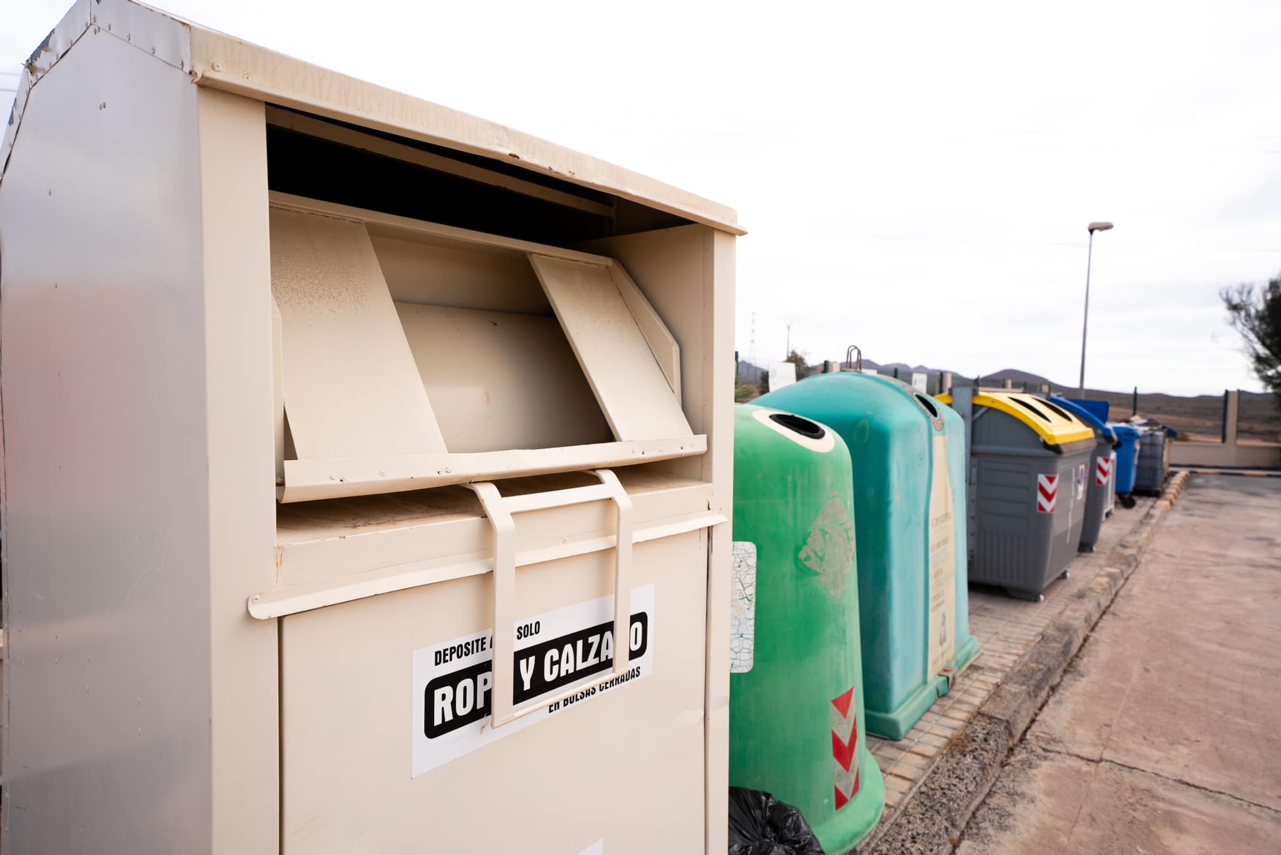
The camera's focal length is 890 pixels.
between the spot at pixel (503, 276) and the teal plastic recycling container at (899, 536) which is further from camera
Between the spot at pixel (503, 276) and the teal plastic recycling container at (899, 536), the one lying at greater depth is the teal plastic recycling container at (899, 536).
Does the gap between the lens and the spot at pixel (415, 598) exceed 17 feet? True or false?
False.
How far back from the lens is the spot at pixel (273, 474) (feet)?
Relative to the camera, the spot at pixel (273, 474) sits at a depth of 6.5 feet.
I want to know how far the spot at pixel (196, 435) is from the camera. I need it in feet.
The z-distance from the camera to the spot at pixel (196, 435) is 6.4 feet.
